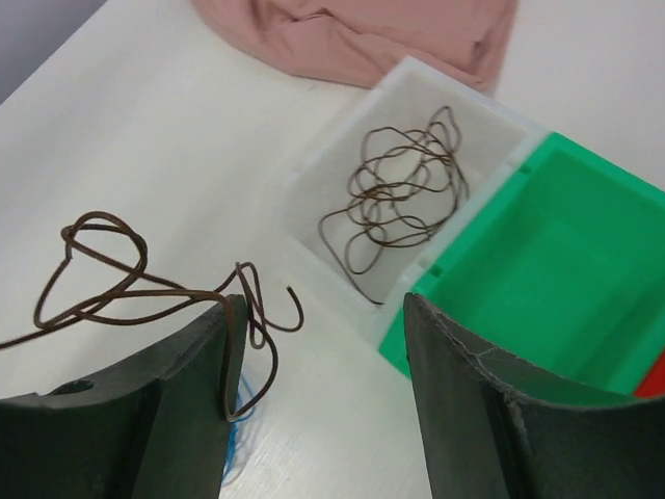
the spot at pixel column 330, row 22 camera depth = 43 cm
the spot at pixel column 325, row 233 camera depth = 38 cm
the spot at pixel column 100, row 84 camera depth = 51 cm
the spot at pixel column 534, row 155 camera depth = 29 cm
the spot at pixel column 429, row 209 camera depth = 36 cm
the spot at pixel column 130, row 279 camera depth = 39 cm
